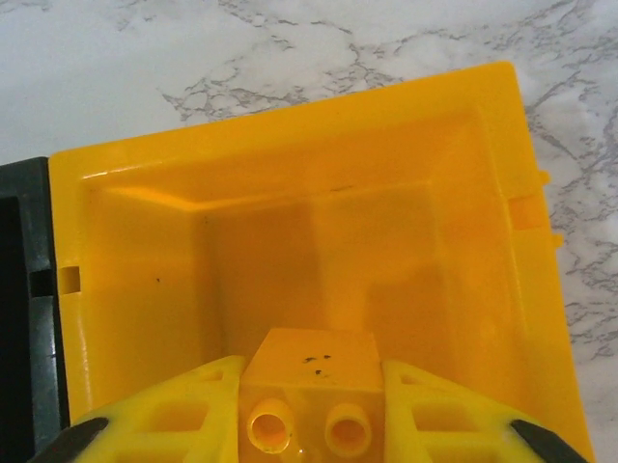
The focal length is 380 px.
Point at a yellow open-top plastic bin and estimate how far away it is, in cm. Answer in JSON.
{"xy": [382, 211], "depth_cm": 16.0}
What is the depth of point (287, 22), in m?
0.18
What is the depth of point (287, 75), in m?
0.17
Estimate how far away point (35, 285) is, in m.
0.10
